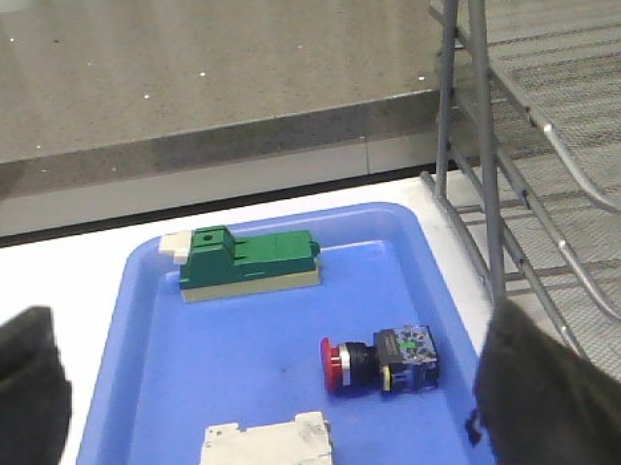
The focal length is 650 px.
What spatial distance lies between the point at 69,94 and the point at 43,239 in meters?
0.183

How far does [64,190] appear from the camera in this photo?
651 millimetres

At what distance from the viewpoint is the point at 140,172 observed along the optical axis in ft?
2.123

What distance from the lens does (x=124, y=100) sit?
715mm

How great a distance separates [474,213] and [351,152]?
13.9 centimetres

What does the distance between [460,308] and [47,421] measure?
0.450m

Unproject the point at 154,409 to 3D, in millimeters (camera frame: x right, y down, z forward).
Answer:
(-111, 126, 465)

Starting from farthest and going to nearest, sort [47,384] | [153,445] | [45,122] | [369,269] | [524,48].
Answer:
[45,122], [369,269], [524,48], [153,445], [47,384]

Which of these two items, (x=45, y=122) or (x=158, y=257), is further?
(x=45, y=122)

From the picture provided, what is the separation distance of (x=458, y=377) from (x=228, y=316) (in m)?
0.196

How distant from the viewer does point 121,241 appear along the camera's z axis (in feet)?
2.144

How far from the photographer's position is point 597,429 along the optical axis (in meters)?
0.080

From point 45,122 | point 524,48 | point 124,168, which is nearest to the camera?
point 524,48

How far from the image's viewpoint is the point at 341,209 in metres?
0.593

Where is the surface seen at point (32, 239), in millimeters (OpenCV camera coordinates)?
(-294, 8, 680)

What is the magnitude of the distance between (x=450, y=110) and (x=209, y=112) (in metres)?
0.244

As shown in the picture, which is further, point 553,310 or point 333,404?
point 333,404

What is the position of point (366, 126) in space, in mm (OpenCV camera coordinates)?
(55, -105, 645)

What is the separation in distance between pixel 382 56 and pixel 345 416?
424mm

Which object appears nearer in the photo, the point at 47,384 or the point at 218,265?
the point at 47,384

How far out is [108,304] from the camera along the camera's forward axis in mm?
573

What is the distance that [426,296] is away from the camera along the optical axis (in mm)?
497

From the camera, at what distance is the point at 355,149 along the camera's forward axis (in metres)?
0.660
